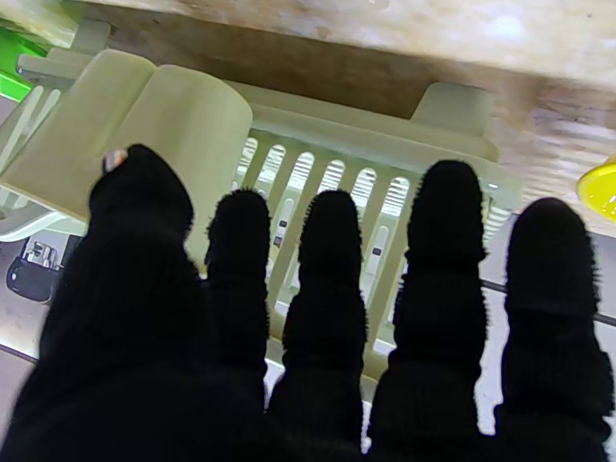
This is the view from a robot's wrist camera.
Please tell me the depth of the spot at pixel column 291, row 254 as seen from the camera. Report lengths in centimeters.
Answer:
Close to 26.8 centimeters.
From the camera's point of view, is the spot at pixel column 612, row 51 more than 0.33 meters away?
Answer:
no
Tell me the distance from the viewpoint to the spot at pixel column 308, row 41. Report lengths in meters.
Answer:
About 0.279 meters from the camera.
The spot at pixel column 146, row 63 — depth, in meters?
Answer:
Depth: 0.262 meters.
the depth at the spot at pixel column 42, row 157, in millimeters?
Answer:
The camera is 245 millimeters from the spot at pixel column 42, row 157.
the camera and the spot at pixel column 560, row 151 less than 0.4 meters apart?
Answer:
yes
